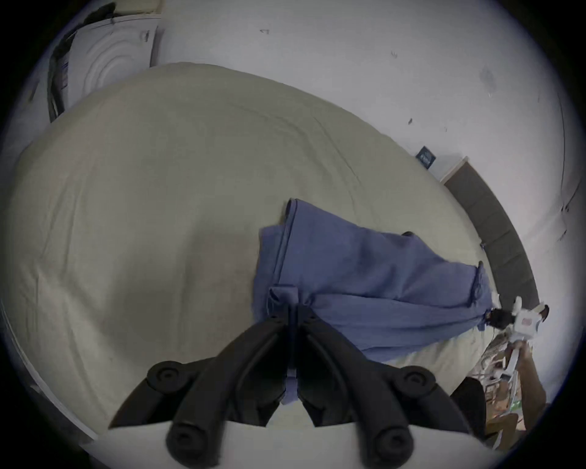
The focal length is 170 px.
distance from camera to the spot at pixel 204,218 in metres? 0.133 m
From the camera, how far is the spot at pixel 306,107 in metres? 0.439 m
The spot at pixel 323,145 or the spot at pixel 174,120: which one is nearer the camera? The spot at pixel 174,120
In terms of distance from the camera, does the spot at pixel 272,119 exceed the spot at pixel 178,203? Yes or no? Yes
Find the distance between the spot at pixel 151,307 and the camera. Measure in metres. 0.088 m
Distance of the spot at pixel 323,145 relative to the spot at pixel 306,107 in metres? 0.274 m
